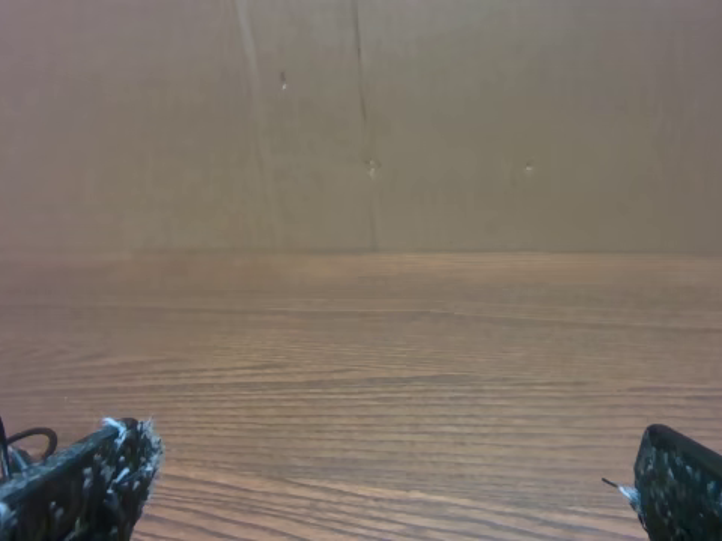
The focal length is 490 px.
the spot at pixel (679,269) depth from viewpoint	50.8 centimeters
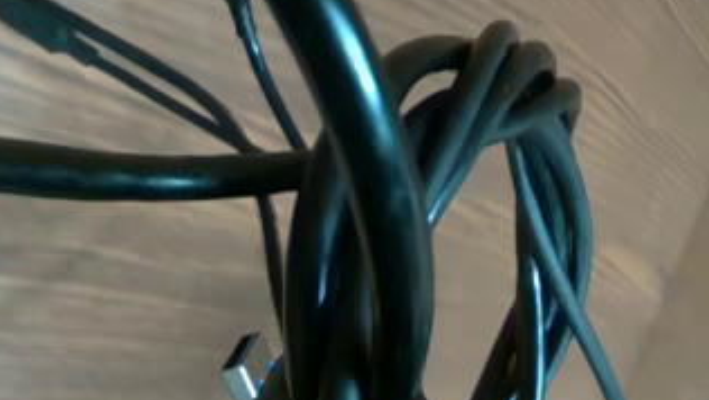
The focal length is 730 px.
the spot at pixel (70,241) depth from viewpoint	27.5 centimeters
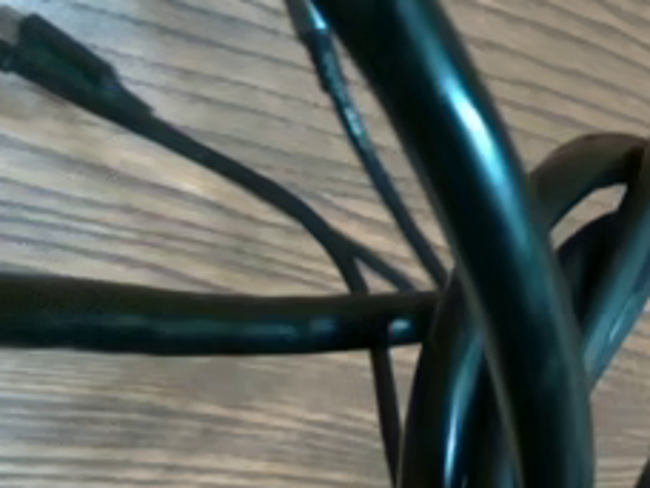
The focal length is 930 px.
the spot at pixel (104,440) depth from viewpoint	27.1 centimeters
